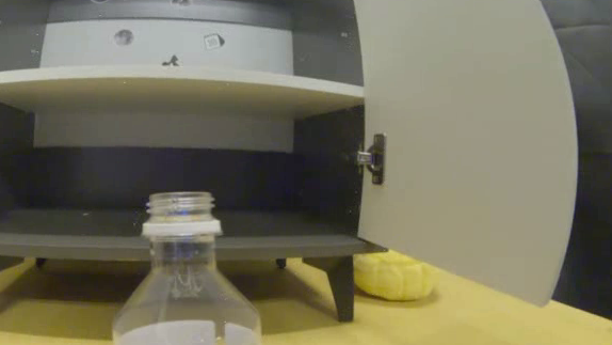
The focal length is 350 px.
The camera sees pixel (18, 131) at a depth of 367 mm.
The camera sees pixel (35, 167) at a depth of 423 mm.
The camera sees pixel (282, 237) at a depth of 390 mm.
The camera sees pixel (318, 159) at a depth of 529 mm.
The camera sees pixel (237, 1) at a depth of 620 mm.
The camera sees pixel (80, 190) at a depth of 459 mm.
